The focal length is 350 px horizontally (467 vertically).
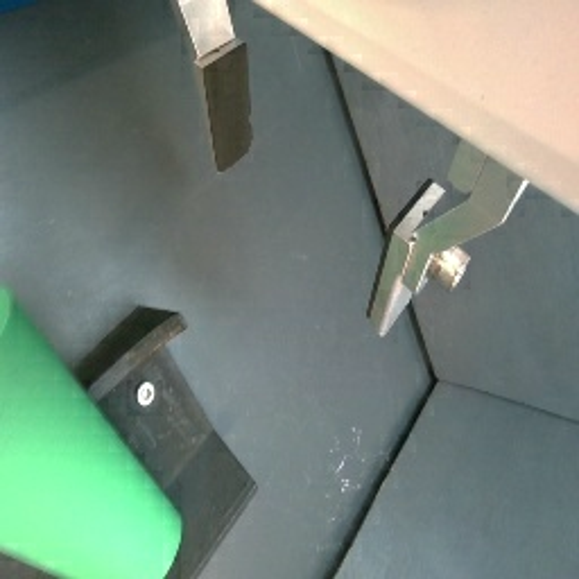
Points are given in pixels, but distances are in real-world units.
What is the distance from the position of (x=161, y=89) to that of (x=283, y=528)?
0.820ft

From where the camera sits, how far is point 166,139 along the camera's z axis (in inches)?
8.71

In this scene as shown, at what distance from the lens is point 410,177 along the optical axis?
1.020 feet

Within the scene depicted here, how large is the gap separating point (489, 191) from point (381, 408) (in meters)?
0.27

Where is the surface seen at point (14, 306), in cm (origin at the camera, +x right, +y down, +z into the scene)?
(-7.3, 0.4, 9.5)

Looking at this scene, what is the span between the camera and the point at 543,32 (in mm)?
62

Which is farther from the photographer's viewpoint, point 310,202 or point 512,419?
point 512,419

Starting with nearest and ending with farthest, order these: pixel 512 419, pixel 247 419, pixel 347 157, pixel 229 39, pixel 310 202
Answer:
1. pixel 229 39
2. pixel 247 419
3. pixel 310 202
4. pixel 347 157
5. pixel 512 419

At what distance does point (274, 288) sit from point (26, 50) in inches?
7.03

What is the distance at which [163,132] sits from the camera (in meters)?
0.22

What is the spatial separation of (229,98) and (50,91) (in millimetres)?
126

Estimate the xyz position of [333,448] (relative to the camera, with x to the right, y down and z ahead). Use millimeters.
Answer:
(43, 102, 300)

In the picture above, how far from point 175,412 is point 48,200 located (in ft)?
0.37

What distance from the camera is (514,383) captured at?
35.7 centimetres

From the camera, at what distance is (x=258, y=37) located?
0.26m

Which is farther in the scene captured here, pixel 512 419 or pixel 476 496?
pixel 512 419

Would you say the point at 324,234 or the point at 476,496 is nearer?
the point at 324,234

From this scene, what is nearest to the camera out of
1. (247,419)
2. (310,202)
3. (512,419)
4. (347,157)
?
(247,419)

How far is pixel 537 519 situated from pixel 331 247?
26.4 centimetres

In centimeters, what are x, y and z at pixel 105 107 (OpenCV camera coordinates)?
(-10.2, -7.9, 20.2)

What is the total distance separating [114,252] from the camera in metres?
0.20

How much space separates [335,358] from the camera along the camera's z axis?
0.990 feet

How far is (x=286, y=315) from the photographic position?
0.27m
